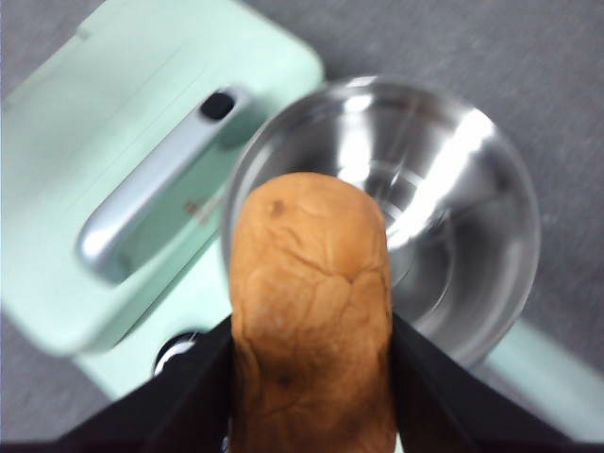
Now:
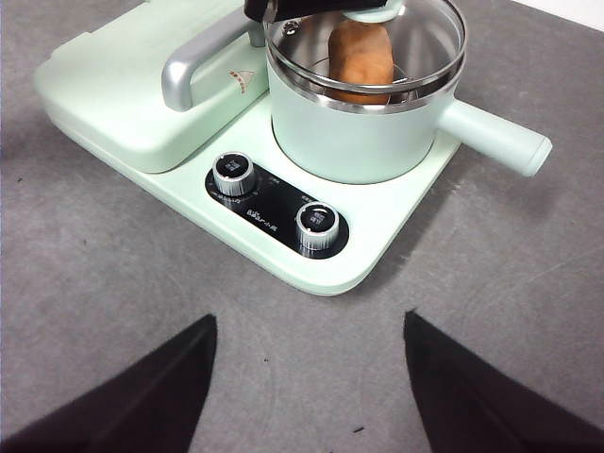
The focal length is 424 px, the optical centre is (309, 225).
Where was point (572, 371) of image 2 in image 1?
out of view
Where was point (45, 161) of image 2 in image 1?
out of view
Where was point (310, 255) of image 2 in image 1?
out of view
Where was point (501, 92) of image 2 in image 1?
[583, 152]
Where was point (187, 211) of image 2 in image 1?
hidden
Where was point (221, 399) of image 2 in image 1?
out of view
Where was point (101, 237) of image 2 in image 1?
[47, 389]
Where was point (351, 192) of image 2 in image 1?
hidden
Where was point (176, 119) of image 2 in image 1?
[104, 300]
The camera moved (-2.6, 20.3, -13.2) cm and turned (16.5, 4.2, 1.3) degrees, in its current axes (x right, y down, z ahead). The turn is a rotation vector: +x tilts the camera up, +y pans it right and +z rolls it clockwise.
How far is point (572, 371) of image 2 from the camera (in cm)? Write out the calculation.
In image 1: out of view, so can't triangulate
Depth ≈ 33.7 cm
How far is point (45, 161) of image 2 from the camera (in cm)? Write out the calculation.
In image 1: out of view, so can't triangulate
Depth ≈ 43.9 cm
